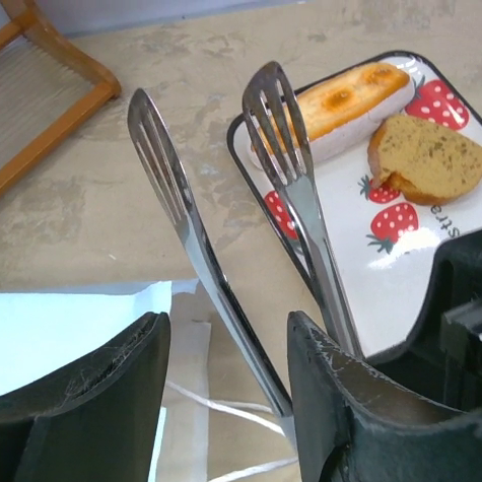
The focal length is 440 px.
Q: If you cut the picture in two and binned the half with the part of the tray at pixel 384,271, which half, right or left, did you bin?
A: Right
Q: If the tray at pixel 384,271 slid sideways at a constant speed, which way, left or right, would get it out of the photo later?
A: Left
